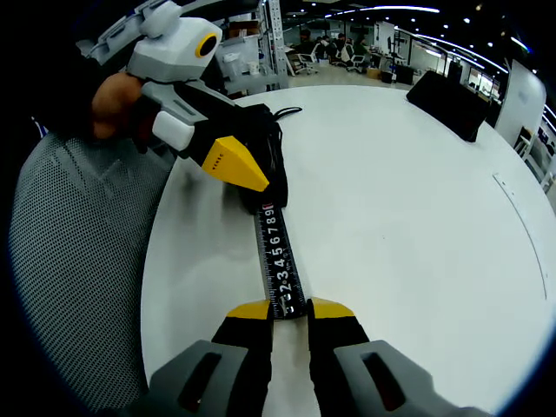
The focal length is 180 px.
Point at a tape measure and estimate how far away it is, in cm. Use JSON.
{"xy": [274, 249], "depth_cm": 13.6}
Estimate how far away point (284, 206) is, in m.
0.17
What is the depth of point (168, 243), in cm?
16.9
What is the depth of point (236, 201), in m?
0.19
